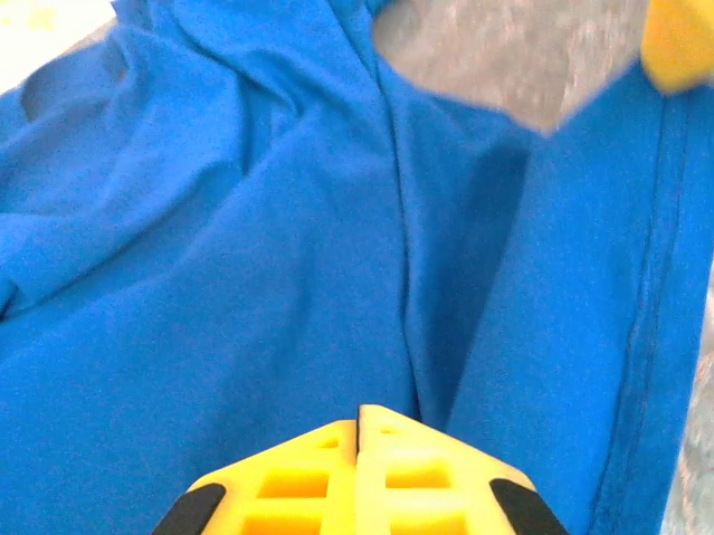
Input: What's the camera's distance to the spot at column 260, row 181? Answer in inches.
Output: 10.2 in from the camera.
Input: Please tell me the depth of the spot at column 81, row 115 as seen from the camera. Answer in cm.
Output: I'd estimate 34.4 cm.
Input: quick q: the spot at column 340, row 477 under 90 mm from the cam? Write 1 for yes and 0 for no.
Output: 1
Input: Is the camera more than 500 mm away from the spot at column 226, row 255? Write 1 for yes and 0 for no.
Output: 0
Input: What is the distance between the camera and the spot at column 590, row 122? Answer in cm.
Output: The spot at column 590, row 122 sits about 15.1 cm away.
